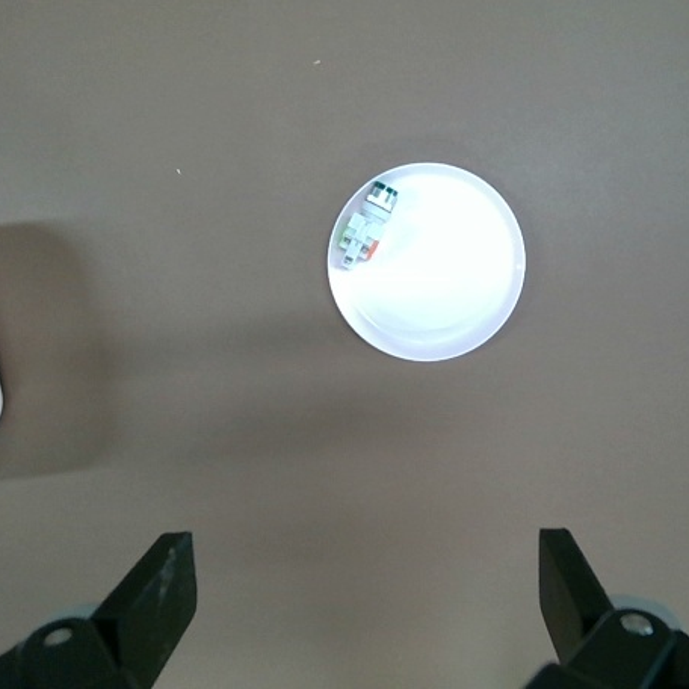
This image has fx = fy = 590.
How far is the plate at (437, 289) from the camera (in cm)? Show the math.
Real size ≈ 18.6 cm
Edge pixels: (426, 163), (426, 360)
Apparent size = 360 − 163 = 197 px
Depth = focal length × real size / apparent size = 590 × 18.6 / 197 = 55.7 cm
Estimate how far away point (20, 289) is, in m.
0.58
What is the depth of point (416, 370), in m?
0.58
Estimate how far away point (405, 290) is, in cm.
56.7
